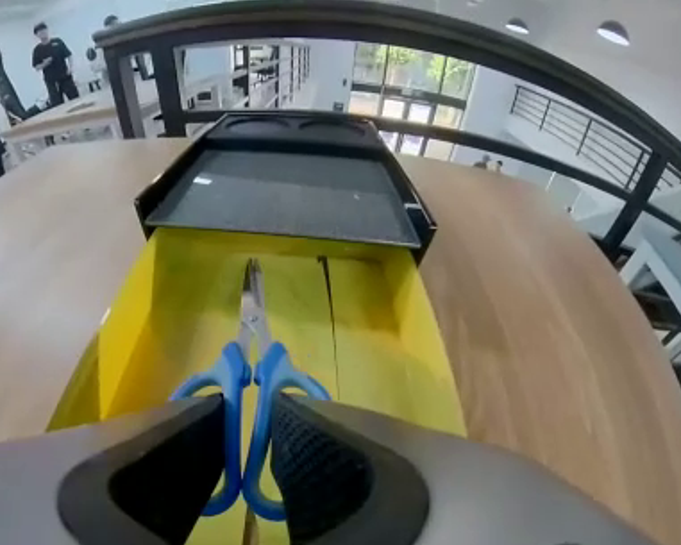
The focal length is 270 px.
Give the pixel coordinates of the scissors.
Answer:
[252, 345]

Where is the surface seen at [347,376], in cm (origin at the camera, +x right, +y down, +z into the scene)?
(0.7, 6.6, 17.3)

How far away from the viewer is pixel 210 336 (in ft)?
0.546

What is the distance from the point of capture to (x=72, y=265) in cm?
17.2

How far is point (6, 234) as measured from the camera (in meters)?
0.169

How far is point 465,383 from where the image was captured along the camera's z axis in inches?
7.34

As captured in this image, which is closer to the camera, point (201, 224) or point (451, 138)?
point (201, 224)

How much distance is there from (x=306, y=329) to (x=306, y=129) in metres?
0.235

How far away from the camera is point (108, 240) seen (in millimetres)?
205

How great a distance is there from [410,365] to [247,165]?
8.67 inches

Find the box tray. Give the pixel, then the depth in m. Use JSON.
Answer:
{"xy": [394, 335], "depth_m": 0.204}

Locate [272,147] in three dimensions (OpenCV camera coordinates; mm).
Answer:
(-66, -134, 266)

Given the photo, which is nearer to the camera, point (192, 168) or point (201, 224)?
point (201, 224)

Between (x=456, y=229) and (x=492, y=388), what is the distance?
19.4 cm

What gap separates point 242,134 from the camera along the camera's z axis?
0.262 meters

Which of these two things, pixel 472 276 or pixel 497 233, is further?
pixel 497 233

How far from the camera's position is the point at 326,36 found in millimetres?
418

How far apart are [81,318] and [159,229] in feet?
0.324

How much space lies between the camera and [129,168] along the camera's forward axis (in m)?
0.318
